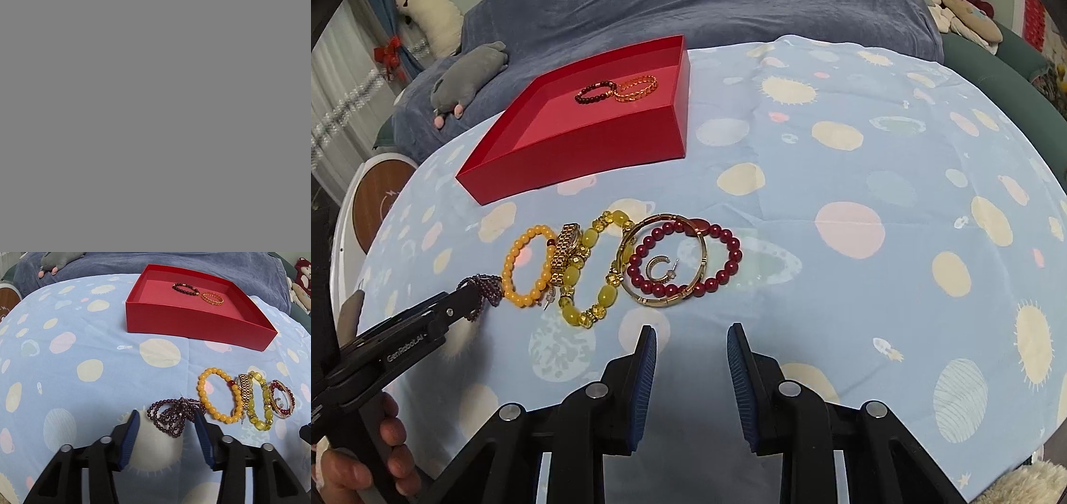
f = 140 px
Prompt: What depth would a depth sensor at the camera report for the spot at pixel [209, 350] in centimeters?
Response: ~18.9 cm

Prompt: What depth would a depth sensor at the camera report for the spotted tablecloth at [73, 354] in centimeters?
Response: ~16.8 cm

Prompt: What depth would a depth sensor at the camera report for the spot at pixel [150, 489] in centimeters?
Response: ~9.6 cm

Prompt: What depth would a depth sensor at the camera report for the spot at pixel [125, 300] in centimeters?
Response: ~25.1 cm

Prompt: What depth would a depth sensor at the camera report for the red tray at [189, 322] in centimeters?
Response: ~17.4 cm

